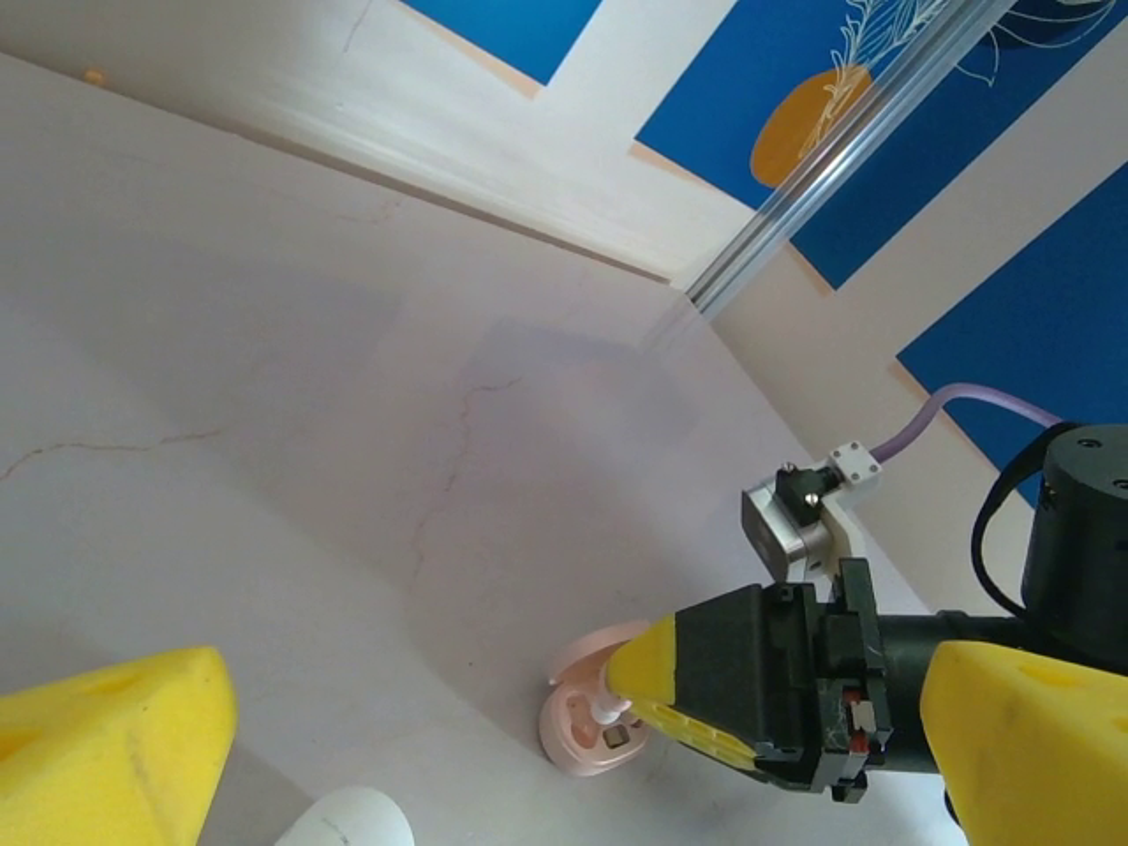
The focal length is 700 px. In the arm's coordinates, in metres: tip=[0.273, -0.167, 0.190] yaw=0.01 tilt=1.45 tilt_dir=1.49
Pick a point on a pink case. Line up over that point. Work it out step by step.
Pink case: at (586, 748)
Where the gripper would land: below the image
Offset right in the image ≈ 0.120 m
Offset up in the image ≈ 0.106 m
Image right, in the arm's axes = (cos(yaw), sin(yaw)) = (cos(0.01), sin(0.01)) = (1.000, 0.010)
Image up, in the arm's axes = (-sin(yaw), cos(yaw)) = (-0.010, 1.000)
Move = offset right × image right + offset up × image up = 0.120 × (1.000, 0.010) + 0.106 × (-0.010, 1.000) = (0.119, 0.107) m
New position = tip + move = (0.273, -0.167) + (0.119, 0.107) = (0.392, -0.060) m
Distance to move = √(0.119² + 0.107²) = 0.160 m
Lined up before the move (within 0.02 m)? 0.160 ≥ 0.02, so no
